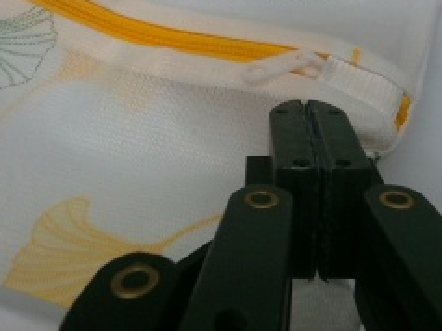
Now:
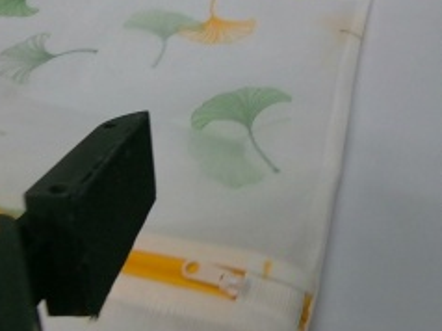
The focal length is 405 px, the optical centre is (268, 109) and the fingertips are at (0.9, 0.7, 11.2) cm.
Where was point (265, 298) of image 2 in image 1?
[353, 83]
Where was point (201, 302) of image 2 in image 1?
[270, 77]
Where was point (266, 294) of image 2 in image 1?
[355, 80]
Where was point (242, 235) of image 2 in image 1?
[323, 23]
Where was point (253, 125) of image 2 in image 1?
out of view
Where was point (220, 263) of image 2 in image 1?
[295, 45]
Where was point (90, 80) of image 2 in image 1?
out of view
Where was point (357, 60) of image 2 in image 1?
out of view
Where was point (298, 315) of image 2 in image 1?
[395, 109]
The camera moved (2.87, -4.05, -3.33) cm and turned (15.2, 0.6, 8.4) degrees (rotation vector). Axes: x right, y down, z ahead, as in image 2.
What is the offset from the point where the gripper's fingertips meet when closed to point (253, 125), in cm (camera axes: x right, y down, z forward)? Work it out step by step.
Match in image 1: out of view, so can't triangulate
Depth by eye: about 22.9 cm
Right of the camera = (x - centre x) * depth / focal length = (253 - 268) * 22.9 / 405 = -0.8 cm
Down from the camera = (y - centre y) * depth / focal length = (125 - 109) * 22.9 / 405 = 0.9 cm
Offset = (right, down, depth) - fingertips = (-0.8, 0.9, 22.9) - (0.9, 0.7, 11.2) = (-1.7, 0.2, 11.7) cm
Is that point where the fingertips would close? no
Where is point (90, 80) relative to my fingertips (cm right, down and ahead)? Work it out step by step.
Match in image 1: out of view, so can't triangulate
Depth by eye: about 25.2 cm
Right of the camera = (x - centre x) * depth / focal length = (90 - 268) * 25.2 / 405 = -11.1 cm
Down from the camera = (y - centre y) * depth / focal length = (80 - 109) * 25.2 / 405 = -1.8 cm
Offset = (right, down, depth) - fingertips = (-11.1, -1.8, 25.2) - (0.9, 0.7, 11.2) = (-12.0, -2.5, 14.0) cm
Is that point where the fingertips would close? no
